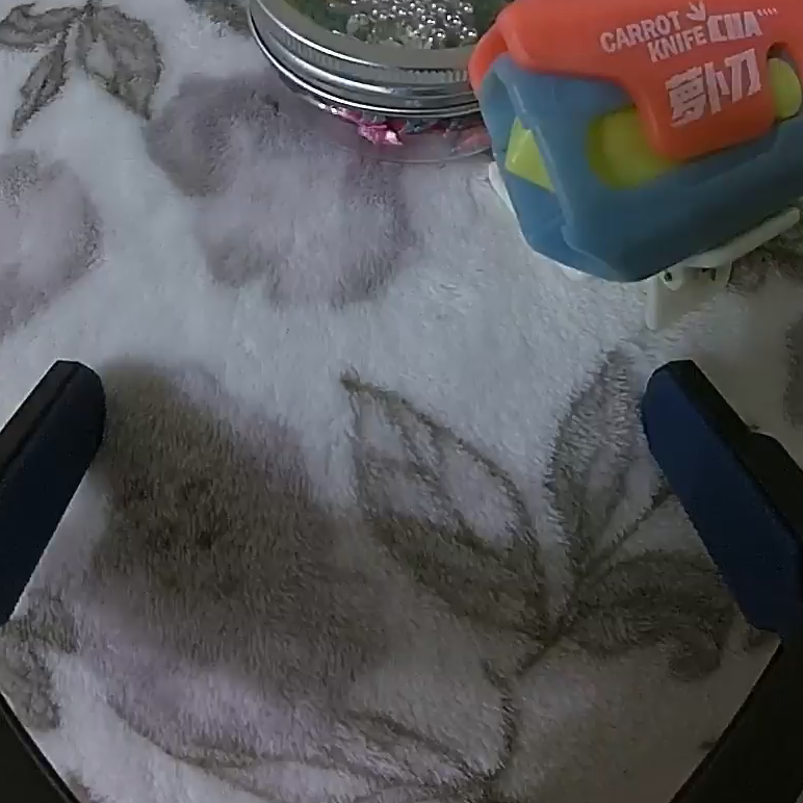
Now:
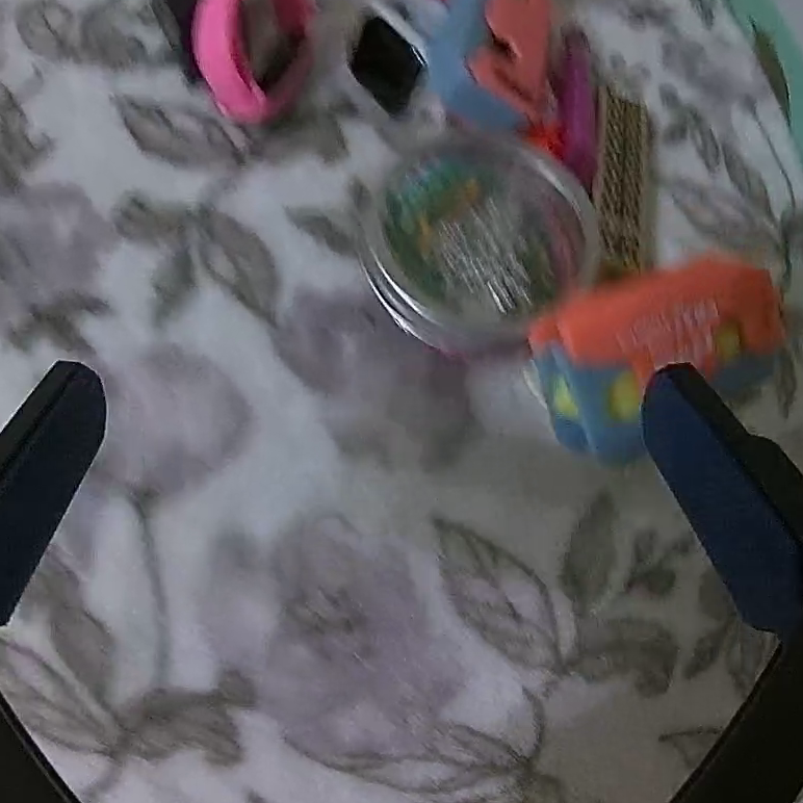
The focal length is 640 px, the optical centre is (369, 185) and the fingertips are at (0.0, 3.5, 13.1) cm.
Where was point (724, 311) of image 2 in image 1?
[772, 34]
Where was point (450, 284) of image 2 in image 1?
[356, 14]
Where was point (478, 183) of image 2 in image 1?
out of view
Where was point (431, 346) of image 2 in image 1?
[343, 120]
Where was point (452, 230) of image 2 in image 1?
out of view
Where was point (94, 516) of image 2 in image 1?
out of view
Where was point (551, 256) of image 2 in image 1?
out of view
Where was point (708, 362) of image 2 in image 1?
[755, 110]
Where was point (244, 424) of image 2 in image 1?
[95, 241]
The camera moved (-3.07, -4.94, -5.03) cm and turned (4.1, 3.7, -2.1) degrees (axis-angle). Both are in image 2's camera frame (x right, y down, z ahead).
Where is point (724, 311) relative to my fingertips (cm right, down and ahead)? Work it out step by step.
In image 1: (772, 34)
Lens distortion: too large to triangulate
Estimated depth ≈ 14.5 cm
Right of the camera ≈ 9.2 cm
Down from the camera ≈ 3.3 cm
From the fingertips = (right, down, depth) − fingertips = (9.2, 3.3, 14.5) − (0.0, 3.5, 13.1) = (9.2, -0.2, 1.4) cm
If I closed now, would that point be between the fingertips? no
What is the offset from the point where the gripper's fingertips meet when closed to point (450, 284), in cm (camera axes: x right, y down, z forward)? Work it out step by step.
In image 1: (356, 14)
Lens distortion: small
With the camera's turn undone = (356, 14) rotated by (-4.1, -3.7, 2.1) degrees = (320, 61)
Disparity in y = 61 − 284 = -223 px
Pixels from centre = 61 − 185 = -124 px
Depth = (focal length × move down − pixels from centre × move ahead) / disparity = (640 × (-4.94) − (-124) × (-5.03)) / (-223) = (-3161.6 − 623.72) / (-223) = -3785.32 / (-223) = 17.0 cm
Right of the camera = (x − centre x) × depth / focal length = (450 − 369) × 17.0 / 640 = 2.2 cm
Down from the camera = (y − centre y) × depth / focal length = (284 − 185) × 17.0 / 640 = 2.6 cm
From the fingertips = (right, down, depth) − fingertips = (2.2, 2.6, 17.0) − (0.0, 3.5, 13.1) = (2.2, -0.9, 3.9) cm
If I closed now, would that point be between the fingertips? no
